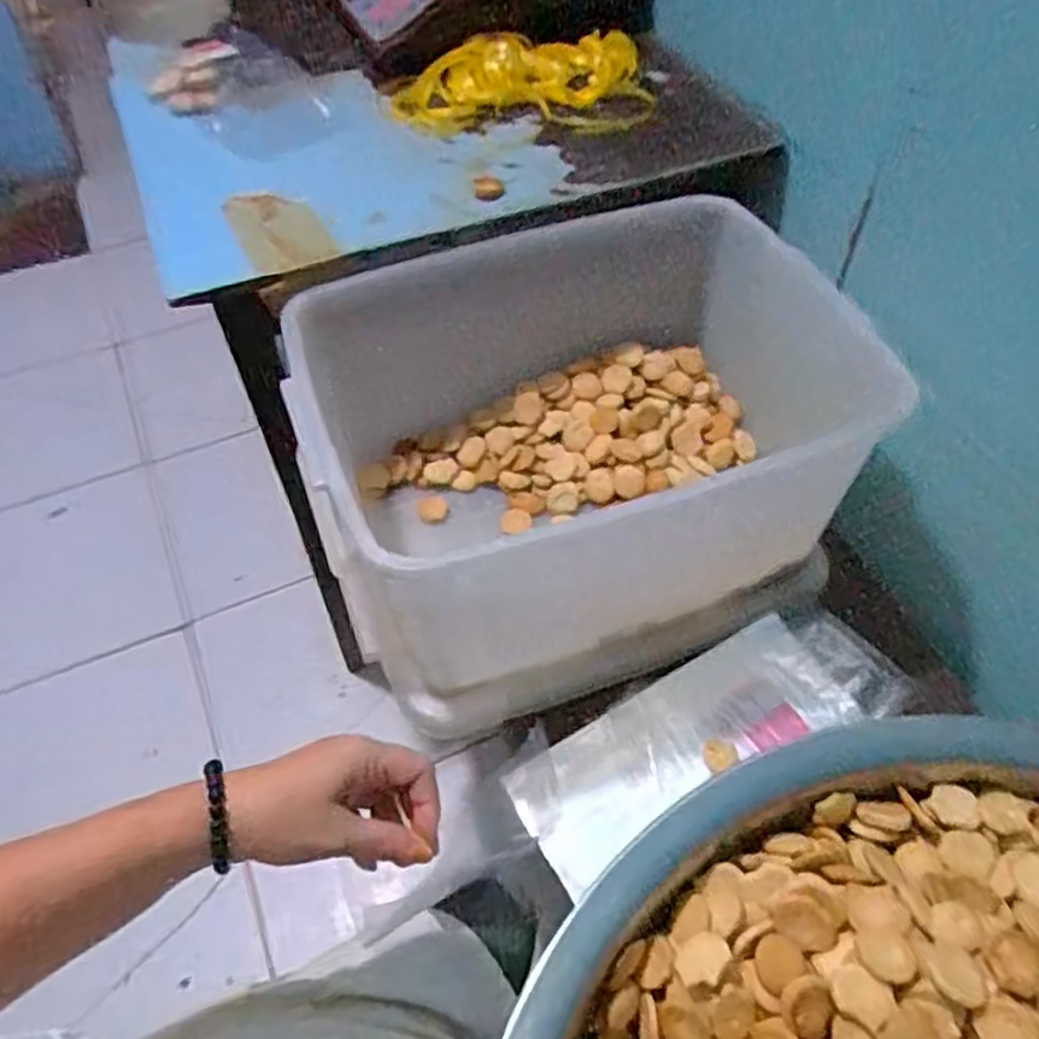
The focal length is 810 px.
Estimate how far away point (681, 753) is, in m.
0.718
